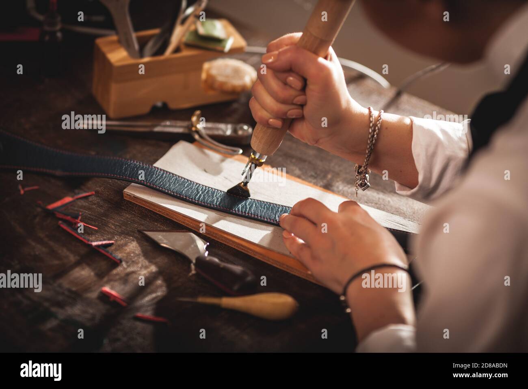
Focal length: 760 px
1. How far from the camera would you say the spot at pixel <86, 141> is?
[1] 0.937 m [2] 0.502 m
1
2. Is the camera closer to the wooden tool box than to the spot at pixel <188, 209>?
[1] No [2] Yes
1
3. need distance the leather craft tool at <191, 128> to the wooden handled awl at <255, 304>
[1] 0.146 m [2] 0.302 m
2
4. what is distance between the metal blade tool at <205, 261> and the braided silver bracelet at <369, 149>
[1] 0.236 m [2] 0.138 m
1
5. The leather craft tool at <191, 128> vs the wooden handled awl at <255, 304>: is the first one nearer the camera?
[1] Yes [2] No
2
6. What's the z-distance of the metal blade tool at <205, 261> from the camera?
[1] 0.372 m [2] 0.767 m
2
7. Q: distance between the spot at pixel <86, 141> and the spot at pixel <188, 209>?
[1] 0.187 m [2] 0.111 m [3] 0.066 m
1
